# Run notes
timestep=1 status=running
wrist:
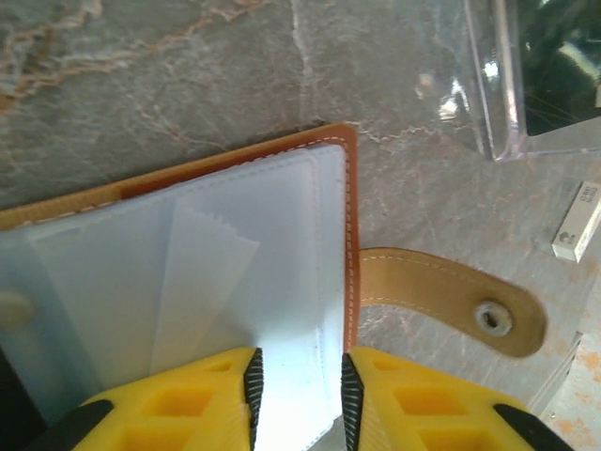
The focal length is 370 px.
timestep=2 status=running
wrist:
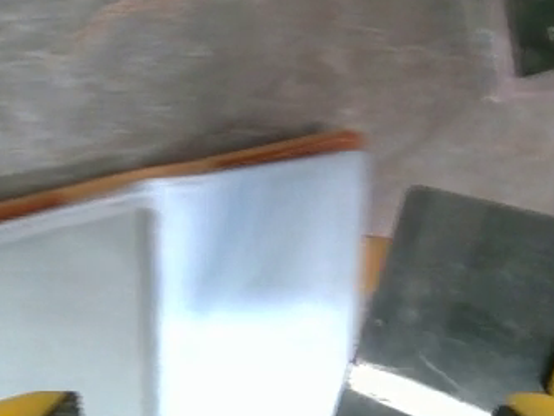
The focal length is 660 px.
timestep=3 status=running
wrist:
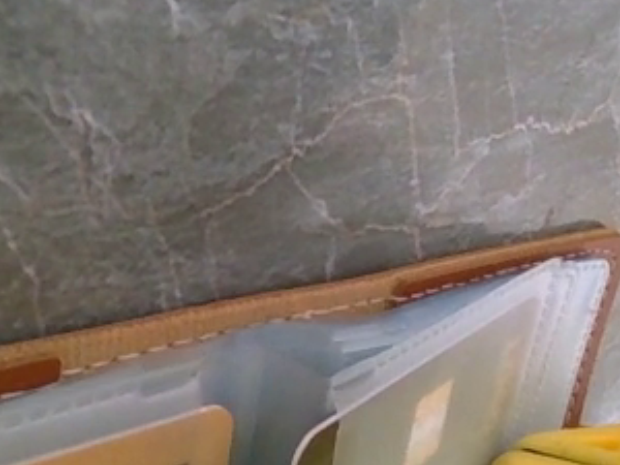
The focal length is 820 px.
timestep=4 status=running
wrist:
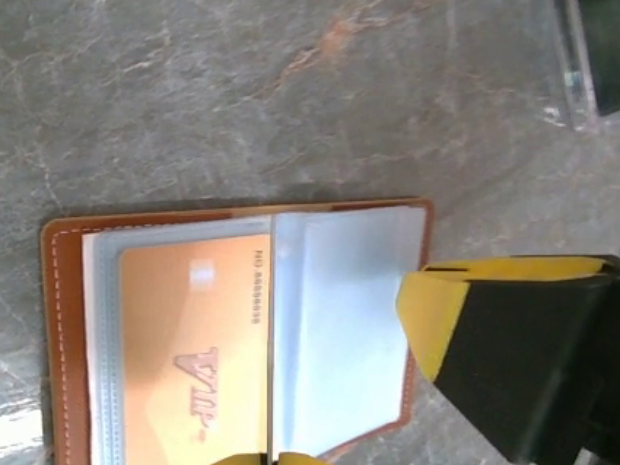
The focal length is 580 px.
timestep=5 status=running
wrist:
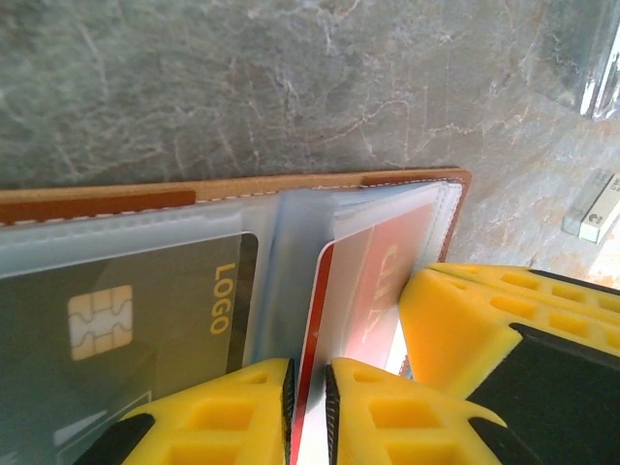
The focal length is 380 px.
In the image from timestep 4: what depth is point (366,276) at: Roughly 221 mm
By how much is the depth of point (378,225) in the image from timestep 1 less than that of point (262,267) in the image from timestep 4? 65 mm
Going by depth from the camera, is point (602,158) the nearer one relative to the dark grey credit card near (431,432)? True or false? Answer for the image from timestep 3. False
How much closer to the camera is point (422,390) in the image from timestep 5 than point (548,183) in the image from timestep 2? 297 mm
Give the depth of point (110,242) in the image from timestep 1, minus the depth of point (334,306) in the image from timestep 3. -29 mm
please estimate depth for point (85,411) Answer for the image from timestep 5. Roughly 60 mm
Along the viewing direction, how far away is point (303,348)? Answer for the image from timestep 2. Roughly 221 mm
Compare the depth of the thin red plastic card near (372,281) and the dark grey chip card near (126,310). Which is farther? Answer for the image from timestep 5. The thin red plastic card
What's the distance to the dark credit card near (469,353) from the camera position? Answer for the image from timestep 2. Roughly 148 mm
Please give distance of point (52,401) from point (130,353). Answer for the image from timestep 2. Roughly 79 mm
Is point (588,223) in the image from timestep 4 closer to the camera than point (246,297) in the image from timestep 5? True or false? False
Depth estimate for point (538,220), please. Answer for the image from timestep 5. Roughly 226 mm
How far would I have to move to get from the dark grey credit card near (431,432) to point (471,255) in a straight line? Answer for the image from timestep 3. Roughly 25 mm
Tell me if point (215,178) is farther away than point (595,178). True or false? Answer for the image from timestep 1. False
